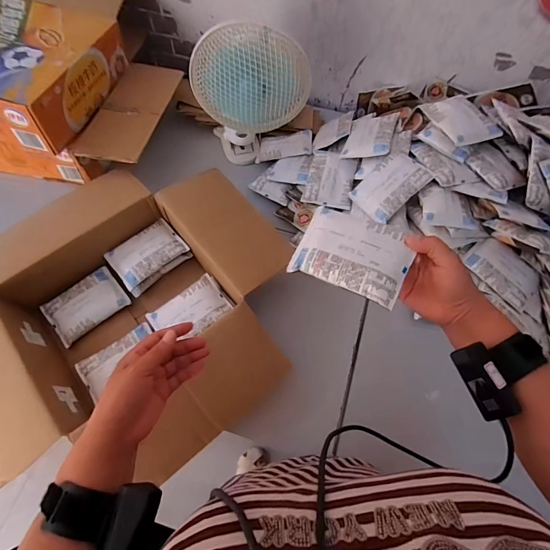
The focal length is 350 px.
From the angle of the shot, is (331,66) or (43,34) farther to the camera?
(331,66)

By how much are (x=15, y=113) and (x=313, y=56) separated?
618mm

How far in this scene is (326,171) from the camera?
71.1 centimetres

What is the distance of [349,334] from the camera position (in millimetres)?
631

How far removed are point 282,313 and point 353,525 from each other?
383mm

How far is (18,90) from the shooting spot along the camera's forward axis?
59.7 cm

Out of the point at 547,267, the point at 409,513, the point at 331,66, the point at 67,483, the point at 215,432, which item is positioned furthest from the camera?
the point at 331,66

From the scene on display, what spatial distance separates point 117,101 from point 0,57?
198 millimetres

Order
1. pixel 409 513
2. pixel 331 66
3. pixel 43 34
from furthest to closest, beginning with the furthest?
pixel 331 66 > pixel 43 34 > pixel 409 513

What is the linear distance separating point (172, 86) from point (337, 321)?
623 mm

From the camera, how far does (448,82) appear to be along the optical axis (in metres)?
0.77

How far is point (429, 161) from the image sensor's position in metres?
0.66

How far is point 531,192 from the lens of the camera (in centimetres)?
59.9

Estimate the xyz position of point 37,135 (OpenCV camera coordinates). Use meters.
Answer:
(-0.430, -0.253, 0.630)

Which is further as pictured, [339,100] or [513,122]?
[339,100]

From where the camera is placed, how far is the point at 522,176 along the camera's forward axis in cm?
62.9

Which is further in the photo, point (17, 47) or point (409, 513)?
point (17, 47)

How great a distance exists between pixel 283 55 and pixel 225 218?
0.955 ft

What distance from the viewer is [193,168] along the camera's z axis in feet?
2.63

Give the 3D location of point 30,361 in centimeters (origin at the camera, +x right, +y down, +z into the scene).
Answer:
(-36.6, 12.9, 52.1)

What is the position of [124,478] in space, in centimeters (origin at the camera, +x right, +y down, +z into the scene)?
(-14.7, 19.9, 34.0)

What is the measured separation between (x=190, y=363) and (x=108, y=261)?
331 millimetres

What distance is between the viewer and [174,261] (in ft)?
2.21
